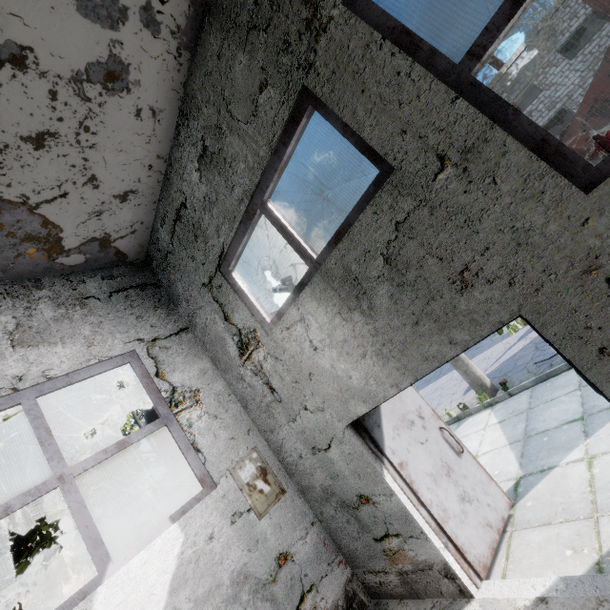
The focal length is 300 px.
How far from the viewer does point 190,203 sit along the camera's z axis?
4.70 meters

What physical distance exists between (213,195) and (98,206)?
1.87 metres

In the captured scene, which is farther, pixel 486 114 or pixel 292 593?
pixel 292 593

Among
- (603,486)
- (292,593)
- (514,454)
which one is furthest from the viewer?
(514,454)

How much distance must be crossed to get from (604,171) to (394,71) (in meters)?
1.68

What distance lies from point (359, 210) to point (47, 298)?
196 inches

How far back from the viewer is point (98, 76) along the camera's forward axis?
344cm

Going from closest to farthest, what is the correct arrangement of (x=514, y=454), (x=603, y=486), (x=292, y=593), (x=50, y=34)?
(x=50, y=34), (x=603, y=486), (x=292, y=593), (x=514, y=454)

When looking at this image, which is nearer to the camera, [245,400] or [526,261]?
[526,261]

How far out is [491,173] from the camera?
227 cm

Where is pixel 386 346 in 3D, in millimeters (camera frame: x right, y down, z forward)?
(855, 435, 3201)

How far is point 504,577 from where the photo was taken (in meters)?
3.41

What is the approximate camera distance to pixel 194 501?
13.6 feet

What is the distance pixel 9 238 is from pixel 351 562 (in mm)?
6698

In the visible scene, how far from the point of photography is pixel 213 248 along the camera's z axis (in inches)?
182

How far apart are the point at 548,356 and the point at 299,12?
852 cm

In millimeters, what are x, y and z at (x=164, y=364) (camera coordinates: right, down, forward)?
(-2335, 990, 5066)

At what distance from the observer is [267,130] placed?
344 centimetres

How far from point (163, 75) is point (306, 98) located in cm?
210

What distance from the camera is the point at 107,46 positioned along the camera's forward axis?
3.28 meters

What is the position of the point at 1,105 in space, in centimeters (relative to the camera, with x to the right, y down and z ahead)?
(-310, -204, 312)

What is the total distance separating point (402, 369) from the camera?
3.15 m
